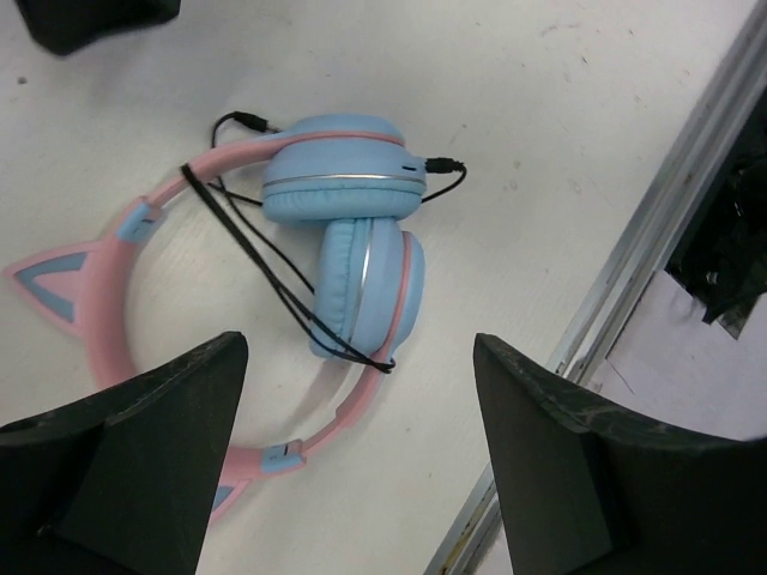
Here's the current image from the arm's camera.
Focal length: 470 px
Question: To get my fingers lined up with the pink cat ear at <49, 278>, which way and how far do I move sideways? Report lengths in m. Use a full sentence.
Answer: Seen from the wrist camera, the pink cat ear at <49, 278> is offset from the fingertips by 0.176 m left.

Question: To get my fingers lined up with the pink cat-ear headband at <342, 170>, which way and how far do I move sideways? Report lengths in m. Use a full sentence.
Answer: Seen from the wrist camera, the pink cat-ear headband at <342, 170> is offset from the fingertips by 0.011 m left.

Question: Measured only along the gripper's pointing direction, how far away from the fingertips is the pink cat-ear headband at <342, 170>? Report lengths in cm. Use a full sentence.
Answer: The approach depth from the fingertips to the pink cat-ear headband at <342, 170> is about 10.7 cm.

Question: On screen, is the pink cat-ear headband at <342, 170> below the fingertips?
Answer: No.

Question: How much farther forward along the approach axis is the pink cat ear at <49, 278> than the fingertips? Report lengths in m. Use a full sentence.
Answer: For the fingertips to be even with the pink cat ear at <49, 278>, the arm must advance 0.086 m.

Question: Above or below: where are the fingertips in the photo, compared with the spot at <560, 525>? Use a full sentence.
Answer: In the photo, the fingertips are above the spot at <560, 525>.

